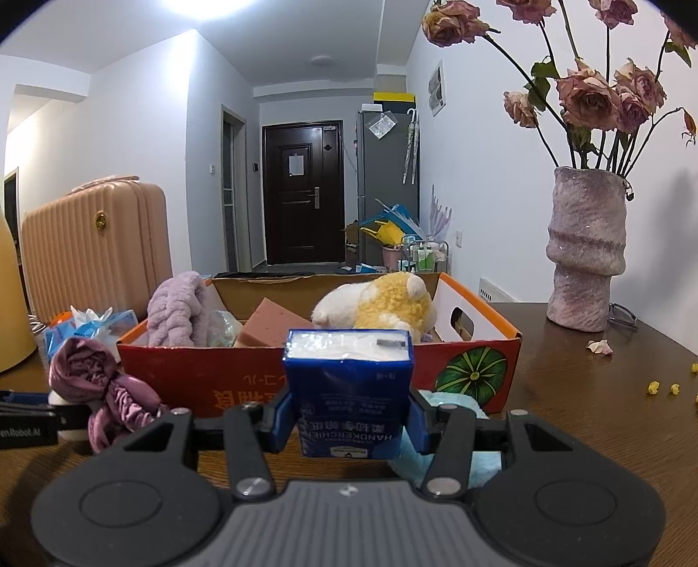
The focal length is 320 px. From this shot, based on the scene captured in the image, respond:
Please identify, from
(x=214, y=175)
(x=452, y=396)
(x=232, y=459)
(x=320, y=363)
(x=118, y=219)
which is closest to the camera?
(x=232, y=459)

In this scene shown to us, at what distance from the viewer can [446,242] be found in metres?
1.96

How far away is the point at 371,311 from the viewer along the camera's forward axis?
25.6cm

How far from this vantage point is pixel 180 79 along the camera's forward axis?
199.8cm

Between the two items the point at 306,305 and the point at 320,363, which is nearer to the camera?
the point at 320,363

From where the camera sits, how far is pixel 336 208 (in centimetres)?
458.8

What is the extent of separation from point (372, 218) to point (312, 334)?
2.82m

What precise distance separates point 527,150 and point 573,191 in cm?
70.4

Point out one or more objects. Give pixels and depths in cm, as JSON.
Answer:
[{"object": "lilac fluffy towel", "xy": [179, 309], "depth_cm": 25.7}, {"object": "orange cardboard box", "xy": [196, 371], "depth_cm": 22.6}, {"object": "brown sponge", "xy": [274, 322], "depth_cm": 32.3}, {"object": "teal cloth", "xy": [414, 465], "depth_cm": 16.1}]

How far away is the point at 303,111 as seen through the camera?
4.04 m

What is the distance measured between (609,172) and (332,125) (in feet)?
15.25

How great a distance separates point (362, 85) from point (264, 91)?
4.545 ft

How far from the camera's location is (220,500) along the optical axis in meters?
0.05

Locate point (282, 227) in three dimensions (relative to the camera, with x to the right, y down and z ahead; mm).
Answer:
(-1012, -1305, 4695)

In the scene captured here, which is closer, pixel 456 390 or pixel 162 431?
pixel 162 431

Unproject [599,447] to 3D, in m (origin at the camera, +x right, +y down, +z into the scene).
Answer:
(0.202, 0.107, 0.188)

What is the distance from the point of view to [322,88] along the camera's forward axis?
3.70 metres

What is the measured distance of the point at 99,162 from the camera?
2.20m
